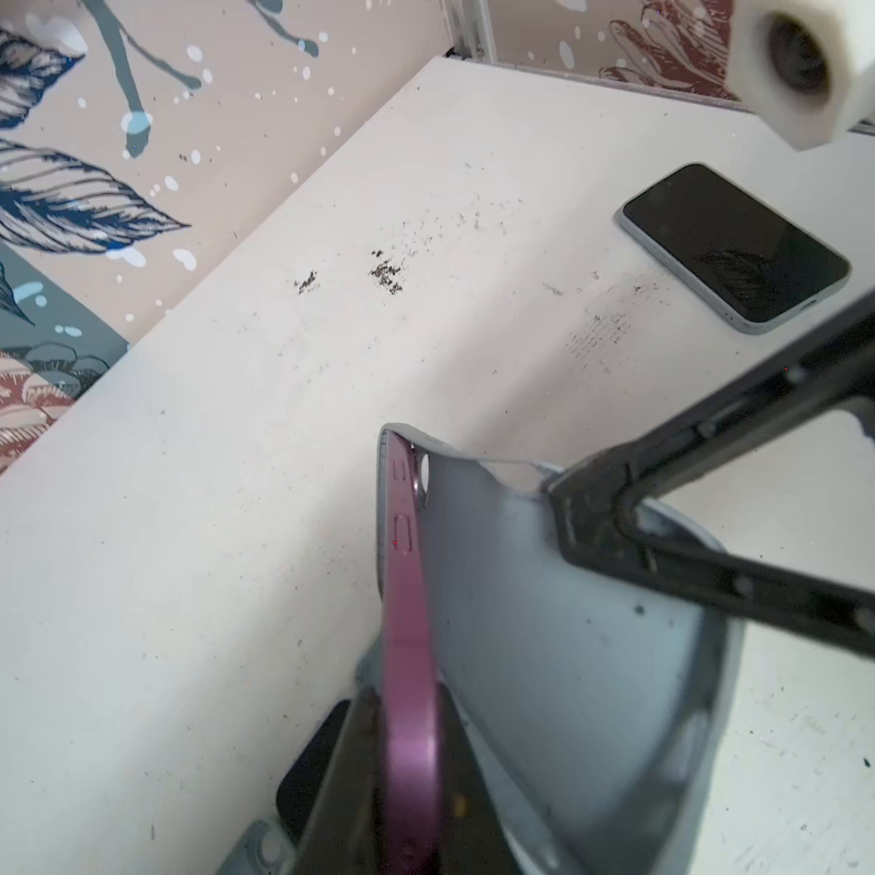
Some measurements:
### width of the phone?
0.08 meters.

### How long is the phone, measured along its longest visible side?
0.15 meters.

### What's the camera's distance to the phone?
0.34 meters.

